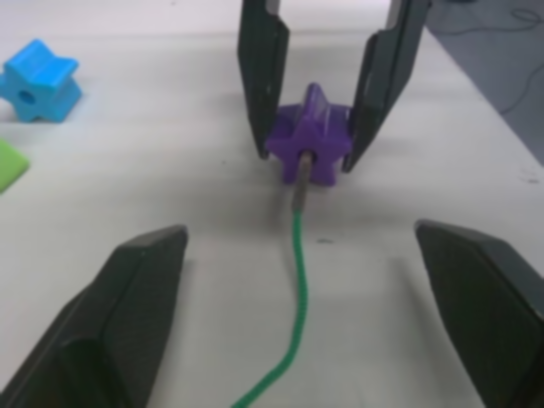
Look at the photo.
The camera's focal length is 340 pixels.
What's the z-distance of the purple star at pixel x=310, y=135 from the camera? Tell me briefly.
The purple star at pixel x=310, y=135 sits about 11.8 centimeters away.

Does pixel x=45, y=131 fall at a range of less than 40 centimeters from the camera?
yep

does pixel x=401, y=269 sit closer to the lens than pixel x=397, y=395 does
nope

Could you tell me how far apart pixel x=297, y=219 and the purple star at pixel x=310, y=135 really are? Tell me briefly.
3.0 centimeters

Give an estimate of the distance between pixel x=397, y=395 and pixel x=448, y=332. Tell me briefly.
About 2.2 centimeters.

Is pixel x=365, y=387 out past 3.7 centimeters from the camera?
yep

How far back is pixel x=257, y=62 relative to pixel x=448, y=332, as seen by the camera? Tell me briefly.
Pixel x=257, y=62 is farther by 3.5 centimeters.

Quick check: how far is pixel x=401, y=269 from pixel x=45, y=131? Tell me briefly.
Looks like 17.6 centimeters.

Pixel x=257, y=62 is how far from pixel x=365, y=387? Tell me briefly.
About 10.7 centimeters, straight-line.

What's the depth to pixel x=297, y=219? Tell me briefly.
I'd estimate 11.6 centimeters.

